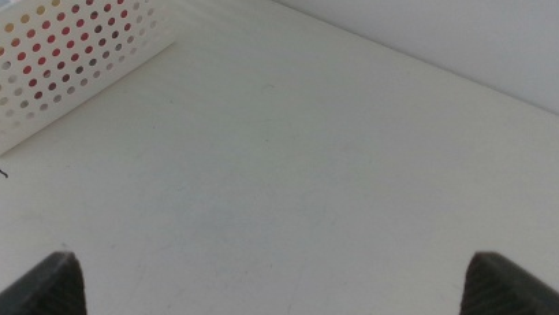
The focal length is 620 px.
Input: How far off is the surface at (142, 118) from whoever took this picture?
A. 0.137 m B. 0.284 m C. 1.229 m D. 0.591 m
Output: D
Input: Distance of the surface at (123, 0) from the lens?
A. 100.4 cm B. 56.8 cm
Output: B
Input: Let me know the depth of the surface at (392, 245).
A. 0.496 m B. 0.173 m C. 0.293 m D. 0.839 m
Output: A
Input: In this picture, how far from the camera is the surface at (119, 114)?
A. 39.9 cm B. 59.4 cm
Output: B
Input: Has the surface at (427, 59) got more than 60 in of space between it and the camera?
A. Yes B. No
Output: B
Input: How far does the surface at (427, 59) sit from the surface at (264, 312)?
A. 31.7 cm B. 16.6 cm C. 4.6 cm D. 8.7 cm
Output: A
